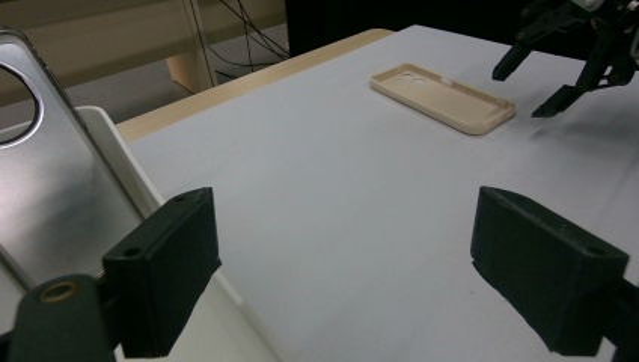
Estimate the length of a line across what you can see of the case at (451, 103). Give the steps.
Real span ≈ 17.2 cm
Edge pixels: (376, 75), (503, 123)
Apparent span = √((503 - 376)² + (123 - 75)²) = 136 px
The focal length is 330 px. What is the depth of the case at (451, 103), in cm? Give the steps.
Depth = focal length · real span / apparent span = 330 · 17.2 / 136 = 41.7 cm
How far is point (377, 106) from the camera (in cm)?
39.9
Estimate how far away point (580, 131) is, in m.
0.338
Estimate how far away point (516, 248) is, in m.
0.081
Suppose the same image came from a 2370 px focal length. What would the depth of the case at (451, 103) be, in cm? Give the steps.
Depth = focal length · real span / apparent span = 2370 · 17.2 / 136 = 299.7 cm
